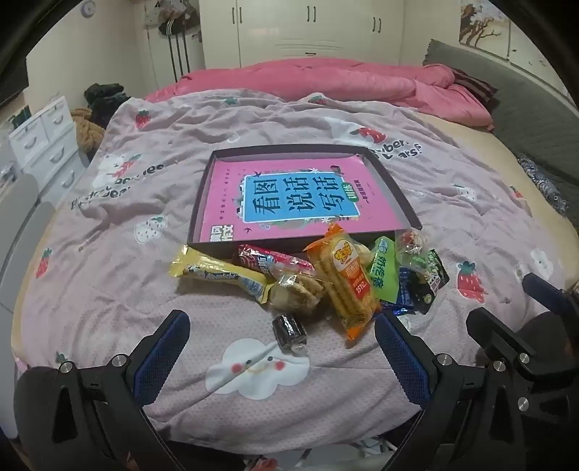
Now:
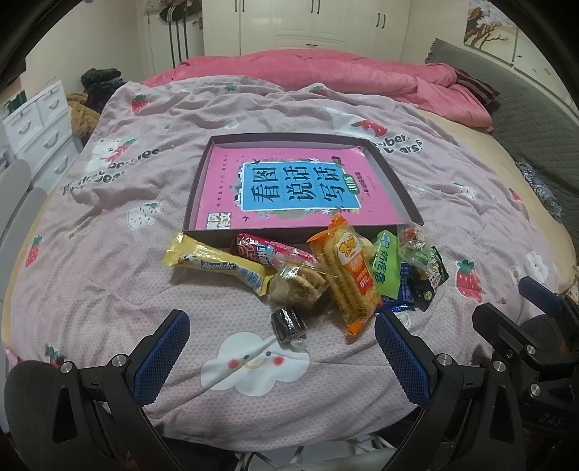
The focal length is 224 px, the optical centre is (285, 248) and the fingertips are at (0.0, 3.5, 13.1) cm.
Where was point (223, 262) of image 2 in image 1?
[225, 272]
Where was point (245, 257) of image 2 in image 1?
[246, 266]
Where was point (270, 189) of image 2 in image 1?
[270, 201]
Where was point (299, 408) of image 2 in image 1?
[300, 411]
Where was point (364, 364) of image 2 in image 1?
[365, 367]
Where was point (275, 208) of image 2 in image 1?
[276, 219]
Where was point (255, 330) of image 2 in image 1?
[257, 337]
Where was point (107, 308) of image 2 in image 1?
[117, 317]
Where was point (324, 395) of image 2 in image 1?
[325, 398]
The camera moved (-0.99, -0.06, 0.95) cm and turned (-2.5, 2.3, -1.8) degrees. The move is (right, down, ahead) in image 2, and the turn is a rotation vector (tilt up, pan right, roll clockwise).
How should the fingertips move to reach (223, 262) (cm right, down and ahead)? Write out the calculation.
Same point in image 1: (225, 272)
Lens distortion: small
With the camera's turn undone = (225, 272) rotated by (2.5, -2.3, 1.8) degrees = (215, 260)
Shift in x = 215 - 223 = -8 px, too small to triangulate
Estimated depth ~ 21.1 cm
Right of the camera ~ -6.0 cm
Down from the camera ~ 1.4 cm
Offset = (right, down, depth) - fingertips = (-6.0, 1.4, 21.1) - (0.0, 3.5, 13.1) = (-6.0, -2.1, 8.0) cm
Between the fingers? no
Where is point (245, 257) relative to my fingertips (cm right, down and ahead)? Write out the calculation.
Same point in image 1: (246, 266)
Lens distortion: small
With the camera's turn undone = (246, 266) rotated by (2.5, -2.3, 1.8) degrees = (236, 255)
Shift in x = 236 - 245 = -9 px, too small to triangulate
Estimated depth ~ 22.8 cm
Right of the camera = (x - centre x) * depth / focal length = (245 - 285) * 22.8 / 224 = -4.1 cm
Down from the camera = (y - centre y) * depth / focal length = (257 - 248) * 22.8 / 224 = 0.9 cm
Offset = (right, down, depth) - fingertips = (-4.1, 0.9, 22.8) - (0.0, 3.5, 13.1) = (-4.1, -2.6, 9.7) cm
Between the fingers? no
